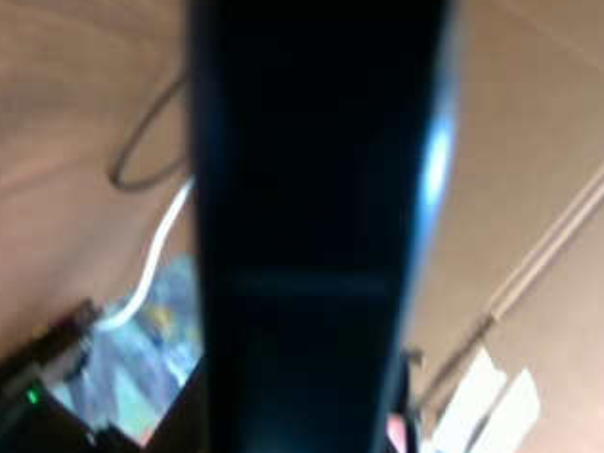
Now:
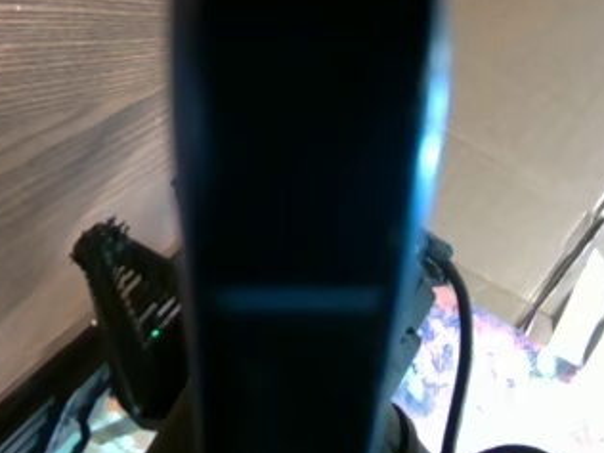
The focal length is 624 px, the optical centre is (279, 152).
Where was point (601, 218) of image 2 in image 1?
[491, 319]
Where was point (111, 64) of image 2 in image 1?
[23, 134]
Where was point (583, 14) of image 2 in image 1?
[492, 126]
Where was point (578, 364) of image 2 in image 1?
out of view
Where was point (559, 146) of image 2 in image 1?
[459, 246]
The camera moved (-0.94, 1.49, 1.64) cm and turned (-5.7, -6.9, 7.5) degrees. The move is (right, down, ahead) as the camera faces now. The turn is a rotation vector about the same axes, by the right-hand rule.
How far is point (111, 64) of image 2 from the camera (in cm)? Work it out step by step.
In image 1: (23, 134)
Lens distortion: small
Corrected for the turn = (23, 134) rotated by (5.7, 6.9, -7.5) degrees = (102, 101)
Shift in y = 101 - 64 = 37 px
Pixels from centre = 101 - 152 = -51 px
Depth = (focal length * move down - pixels from centre * move ahead) / shift = (624 * 1.49 - (-51) * 1.64) / 37 = (929.76 - (-83.64)) / 37 = 1013.4 / 37 = 27.4 cm
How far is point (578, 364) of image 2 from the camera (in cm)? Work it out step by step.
In image 1: out of view, so can't triangulate
Depth by eye ~ 97.1 cm
